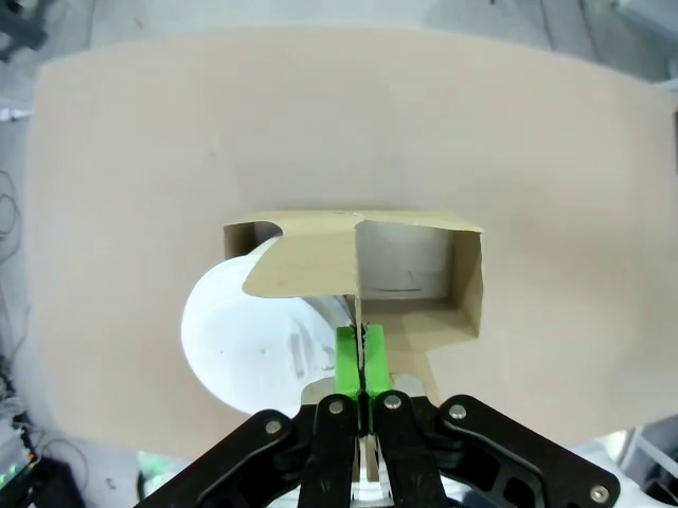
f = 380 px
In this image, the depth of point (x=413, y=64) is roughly 43.2 cm.
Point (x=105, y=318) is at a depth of 46.7 cm.
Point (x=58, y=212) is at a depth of 44.9 cm.
